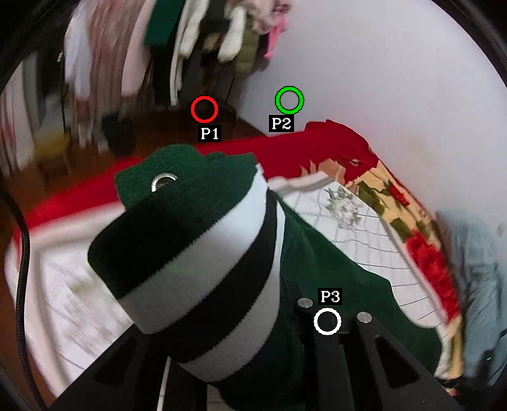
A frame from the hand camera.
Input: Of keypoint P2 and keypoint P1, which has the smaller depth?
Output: Keypoint P2
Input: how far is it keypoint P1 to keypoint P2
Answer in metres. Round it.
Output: 0.9 m
